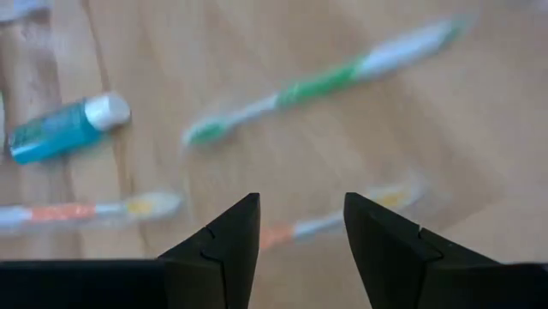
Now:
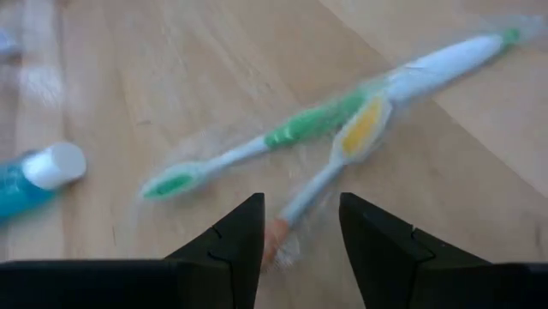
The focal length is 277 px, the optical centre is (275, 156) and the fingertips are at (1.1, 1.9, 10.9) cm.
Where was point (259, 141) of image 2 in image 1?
[272, 102]
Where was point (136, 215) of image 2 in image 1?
[178, 154]
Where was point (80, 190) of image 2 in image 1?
[126, 133]
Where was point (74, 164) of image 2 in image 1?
[121, 112]
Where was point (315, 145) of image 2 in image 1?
[314, 106]
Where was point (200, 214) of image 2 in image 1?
[230, 156]
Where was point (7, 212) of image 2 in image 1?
[66, 147]
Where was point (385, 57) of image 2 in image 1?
[368, 40]
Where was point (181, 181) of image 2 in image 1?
[213, 130]
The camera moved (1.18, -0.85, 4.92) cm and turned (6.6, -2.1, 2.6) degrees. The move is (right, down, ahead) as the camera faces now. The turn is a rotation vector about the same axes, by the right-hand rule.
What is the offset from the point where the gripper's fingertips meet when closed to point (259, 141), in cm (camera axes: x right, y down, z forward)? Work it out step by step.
In image 1: (272, 102)
Lens distortion: small
Without the rotation = (272, 102) rotated by (-6.6, 2.1, -2.6) degrees = (280, 134)
Parallax in x = 280 - 259 = 21 px
Pixels from centre = 280 - 275 = 5 px
Depth = (focal length * move right - pixels from centre * move ahead) / parallax = (277 * 1.18 - 5 * 4.92) / 21 = (326.86 - 24.6) / 21 = 302.26 / 21 = 14.4 cm
Right of the camera = (x - centre x) * depth / focal length = (259 - 275) * 14.4 / 277 = -0.8 cm
Down from the camera = (y - centre y) * depth / focal length = (141 - 156) * 14.4 / 277 = -0.8 cm
From the fingertips = (right, down, depth) - fingertips = (-0.8, -0.8, 14.4) - (1.1, 1.9, 10.9) = (-1.9, -2.7, 3.5) cm
Between the fingers? no
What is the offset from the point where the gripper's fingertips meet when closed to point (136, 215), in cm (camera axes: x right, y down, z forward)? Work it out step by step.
In image 1: (178, 154)
Lens distortion: small
Without the rotation = (178, 154) rotated by (-6.6, 2.1, -2.6) degrees = (189, 190)
Parallax in x = 189 - 136 = 53 px
Pixels from centre = 189 - 275 = -86 px
Depth = (focal length * move right - pixels from centre * move ahead) / parallax = (277 * 1.18 - (-86) * 4.92) / 53 = (326.86 - (-423.12)) / 53 = 749.98 / 53 = 14.2 cm
Right of the camera = (x - centre x) * depth / focal length = (136 - 275) * 14.2 / 277 = -7.1 cm
Down from the camera = (y - centre y) * depth / focal length = (215 - 156) * 14.2 / 277 = 3.0 cm
From the fingertips = (right, down, depth) - fingertips = (-7.1, 3.0, 14.2) - (1.1, 1.9, 10.9) = (-8.2, 1.1, 3.3) cm
Between the fingers? no
